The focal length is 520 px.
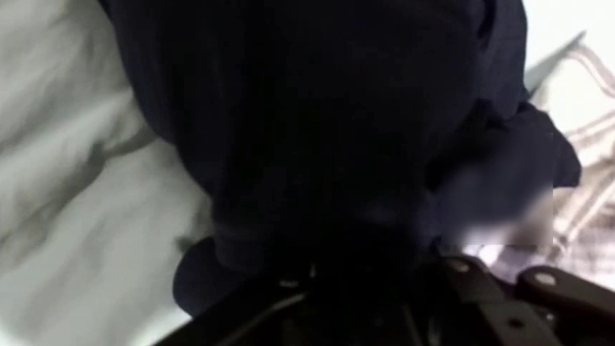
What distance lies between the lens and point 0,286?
253 millimetres

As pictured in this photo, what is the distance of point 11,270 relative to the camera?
9.99 inches

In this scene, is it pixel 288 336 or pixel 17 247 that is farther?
pixel 17 247

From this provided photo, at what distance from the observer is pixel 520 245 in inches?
10.05

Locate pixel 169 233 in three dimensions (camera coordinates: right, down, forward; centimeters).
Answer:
(-7.2, 3.2, 26.9)

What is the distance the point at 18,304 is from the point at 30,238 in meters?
0.03

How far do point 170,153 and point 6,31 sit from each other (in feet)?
0.32

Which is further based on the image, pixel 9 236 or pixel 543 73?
pixel 543 73

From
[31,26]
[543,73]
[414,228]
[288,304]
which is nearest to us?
[288,304]

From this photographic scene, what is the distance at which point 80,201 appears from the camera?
26.0cm

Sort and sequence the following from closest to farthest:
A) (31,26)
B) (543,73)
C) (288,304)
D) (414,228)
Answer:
(288,304) → (414,228) → (31,26) → (543,73)

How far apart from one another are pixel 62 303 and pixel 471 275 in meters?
0.21

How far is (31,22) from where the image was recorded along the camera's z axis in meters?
0.25

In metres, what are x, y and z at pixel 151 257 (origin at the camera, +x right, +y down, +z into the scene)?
(-0.081, 0.044, 0.267)

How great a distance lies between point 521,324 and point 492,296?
14mm

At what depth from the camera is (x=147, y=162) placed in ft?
0.88

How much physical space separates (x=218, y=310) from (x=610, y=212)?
23.6 cm

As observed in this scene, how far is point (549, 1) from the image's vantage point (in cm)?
31.8

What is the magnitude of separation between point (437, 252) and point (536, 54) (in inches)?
8.78

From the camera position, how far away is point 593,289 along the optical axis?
0.393 ft

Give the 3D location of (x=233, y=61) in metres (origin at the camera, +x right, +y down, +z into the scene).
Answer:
(-0.020, -0.030, 0.144)

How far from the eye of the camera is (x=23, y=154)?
0.26 m

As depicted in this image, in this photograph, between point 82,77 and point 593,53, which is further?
point 593,53
